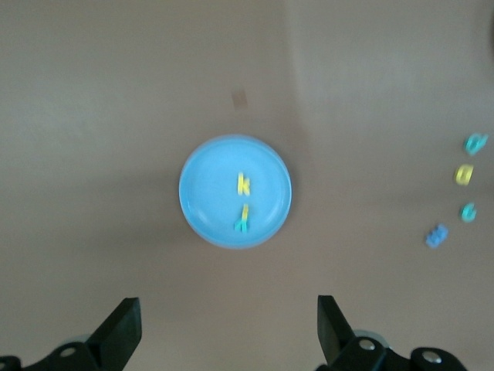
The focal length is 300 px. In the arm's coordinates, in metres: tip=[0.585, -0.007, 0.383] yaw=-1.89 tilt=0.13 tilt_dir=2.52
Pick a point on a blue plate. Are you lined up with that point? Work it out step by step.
Blue plate: at (208, 185)
Spot straight below the gripper: (251, 179)
Offset right in the picture ≈ -0.078 m
Offset up in the picture ≈ -0.011 m
Picture right, in the arm's axes = (cos(yaw), sin(yaw)) = (cos(-1.89), sin(-1.89)) = (-0.314, -0.949)
Picture up, in the arm's axes = (-sin(yaw), cos(yaw)) = (0.949, -0.314)
Move = offset right × picture right + offset up × picture up = -0.078 × (-0.314, -0.949) + (-0.011) × (0.949, -0.314) = (0.014, 0.077) m
Target = tip + move = (0.585, -0.007) + (0.014, 0.077) = (0.599, 0.070) m
Distance to move = √(0.014² + 0.077²) = 0.078 m
Lined up (within 0.02 m)? 0.078 ≥ 0.02, so no
